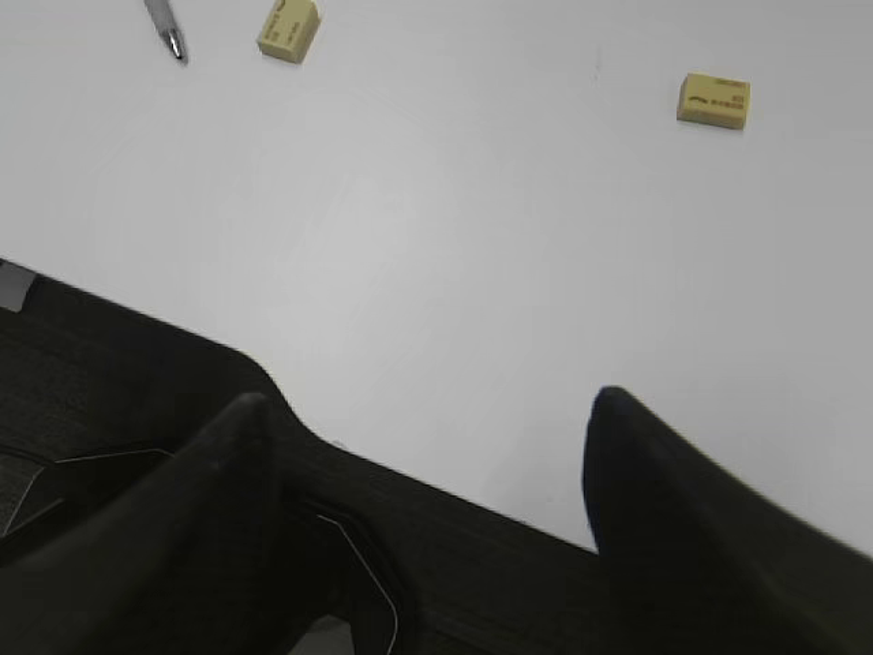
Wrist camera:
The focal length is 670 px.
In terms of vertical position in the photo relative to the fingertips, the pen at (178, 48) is further up.
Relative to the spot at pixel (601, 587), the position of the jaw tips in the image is higher.
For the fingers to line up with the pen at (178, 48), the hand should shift 13.0 cm left.
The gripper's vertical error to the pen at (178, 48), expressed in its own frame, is 4.8 cm up.
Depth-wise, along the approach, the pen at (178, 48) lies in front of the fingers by 28.8 cm.
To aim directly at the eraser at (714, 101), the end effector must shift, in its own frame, up.
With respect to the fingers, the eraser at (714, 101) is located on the right.
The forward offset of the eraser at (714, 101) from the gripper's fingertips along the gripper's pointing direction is 24.5 cm.
